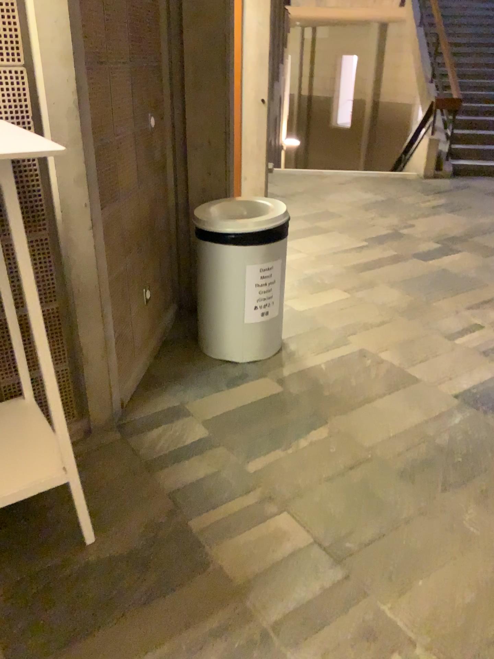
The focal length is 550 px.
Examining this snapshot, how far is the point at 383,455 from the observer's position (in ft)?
6.87

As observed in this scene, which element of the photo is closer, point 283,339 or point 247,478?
point 247,478

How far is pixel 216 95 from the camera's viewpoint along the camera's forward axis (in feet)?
8.77

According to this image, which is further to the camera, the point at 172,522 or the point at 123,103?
the point at 123,103

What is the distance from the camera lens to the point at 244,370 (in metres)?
2.65

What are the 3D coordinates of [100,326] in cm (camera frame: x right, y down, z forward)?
(-54, 2, 202)

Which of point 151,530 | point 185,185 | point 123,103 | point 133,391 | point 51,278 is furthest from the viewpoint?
point 185,185

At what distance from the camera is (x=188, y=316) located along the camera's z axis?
126 inches

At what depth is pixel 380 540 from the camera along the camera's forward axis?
5.63ft

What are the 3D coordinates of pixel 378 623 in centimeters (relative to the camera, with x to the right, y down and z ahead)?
(35, 80, 146)

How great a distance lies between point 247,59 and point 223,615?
11.9 ft

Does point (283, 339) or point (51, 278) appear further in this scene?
point (283, 339)

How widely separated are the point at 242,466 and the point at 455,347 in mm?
1472

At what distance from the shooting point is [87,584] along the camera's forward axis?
1553 millimetres

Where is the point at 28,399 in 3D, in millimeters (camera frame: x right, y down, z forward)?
(-752, 265, 1892)

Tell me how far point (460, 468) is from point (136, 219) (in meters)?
1.67

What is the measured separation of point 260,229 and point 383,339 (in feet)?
3.28

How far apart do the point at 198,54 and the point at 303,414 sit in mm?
1772

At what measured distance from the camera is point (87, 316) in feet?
6.52

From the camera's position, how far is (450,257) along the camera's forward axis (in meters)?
4.20

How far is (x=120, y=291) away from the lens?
231 centimetres

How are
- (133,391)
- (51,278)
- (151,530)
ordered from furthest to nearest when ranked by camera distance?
(133,391) → (51,278) → (151,530)

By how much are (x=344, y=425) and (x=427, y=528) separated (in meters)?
0.58
